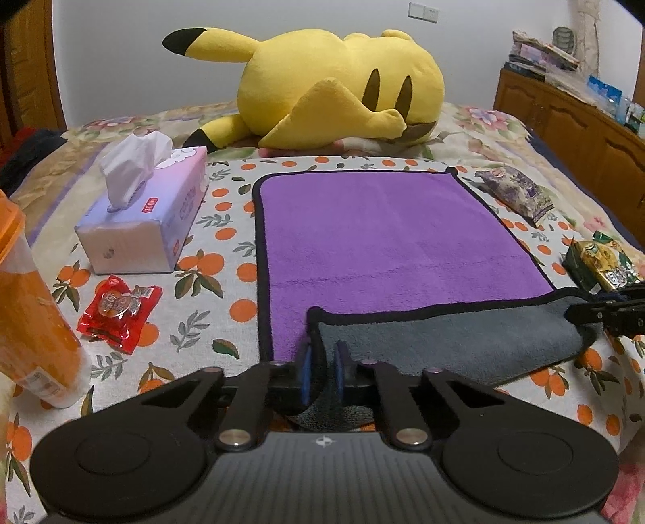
Which of pixel (395, 252) and the yellow plush at (335, 89) is the camera farther from?
=> The yellow plush at (335, 89)
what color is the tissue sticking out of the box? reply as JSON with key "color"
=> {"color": "white"}
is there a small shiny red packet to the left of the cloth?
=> yes, there is
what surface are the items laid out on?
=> They're on a white cloth with an orange fruit and leaf print, spread over what looks like a bed with floral bedding.
